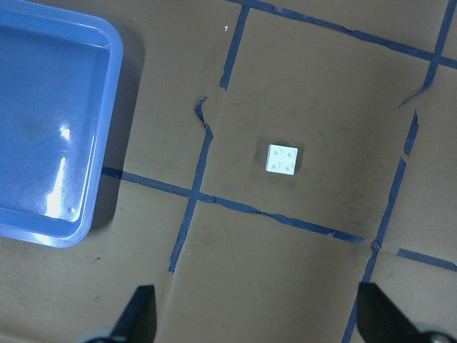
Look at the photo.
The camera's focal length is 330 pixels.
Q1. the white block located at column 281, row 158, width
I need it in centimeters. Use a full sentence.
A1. The physical width of the white block located at column 281, row 158 comes out to 3.3 cm.

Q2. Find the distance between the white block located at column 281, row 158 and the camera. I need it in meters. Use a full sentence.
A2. Relative to the camera, the white block located at column 281, row 158 sits at a depth of 0.382 m.

